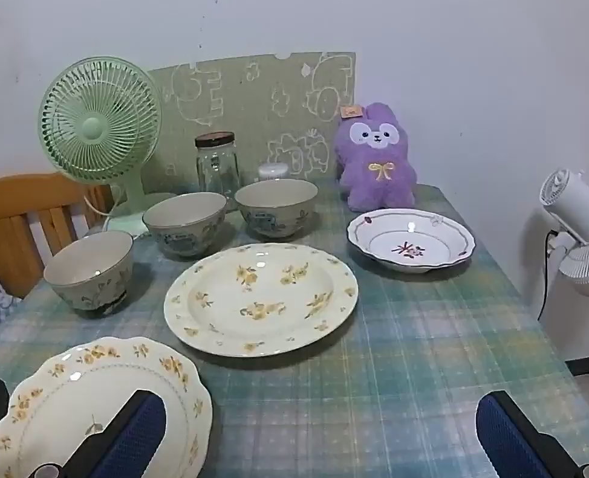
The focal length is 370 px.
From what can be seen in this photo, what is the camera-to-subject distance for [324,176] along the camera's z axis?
789 mm

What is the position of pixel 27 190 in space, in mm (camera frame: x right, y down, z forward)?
(-685, -149, 774)

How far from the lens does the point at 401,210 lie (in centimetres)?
56.9

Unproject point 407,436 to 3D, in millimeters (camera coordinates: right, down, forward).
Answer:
(88, 154, 253)

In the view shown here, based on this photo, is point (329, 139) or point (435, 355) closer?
point (435, 355)

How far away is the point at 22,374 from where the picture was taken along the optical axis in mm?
329

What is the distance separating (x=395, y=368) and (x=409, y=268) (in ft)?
0.513

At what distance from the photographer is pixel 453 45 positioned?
63.8 cm

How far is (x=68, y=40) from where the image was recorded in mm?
643

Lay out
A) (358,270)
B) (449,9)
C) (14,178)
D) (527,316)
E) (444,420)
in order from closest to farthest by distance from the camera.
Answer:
(444,420)
(527,316)
(358,270)
(449,9)
(14,178)

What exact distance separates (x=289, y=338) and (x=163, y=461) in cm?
15.2

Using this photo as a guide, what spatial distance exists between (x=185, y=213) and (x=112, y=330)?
0.232 metres

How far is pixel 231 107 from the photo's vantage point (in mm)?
729

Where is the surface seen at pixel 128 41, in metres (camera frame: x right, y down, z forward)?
(-0.355, -0.429, 0.658)

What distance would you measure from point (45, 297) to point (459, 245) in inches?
24.18

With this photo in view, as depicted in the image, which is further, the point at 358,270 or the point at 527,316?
the point at 358,270

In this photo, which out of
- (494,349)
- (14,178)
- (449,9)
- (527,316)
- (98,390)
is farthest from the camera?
(14,178)

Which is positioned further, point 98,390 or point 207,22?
point 207,22

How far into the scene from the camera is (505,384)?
0.284m

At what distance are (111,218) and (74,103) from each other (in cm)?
24.9

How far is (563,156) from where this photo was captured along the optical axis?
71.4 cm

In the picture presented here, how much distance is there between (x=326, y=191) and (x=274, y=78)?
0.256 meters

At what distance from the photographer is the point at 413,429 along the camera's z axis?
25.8 cm
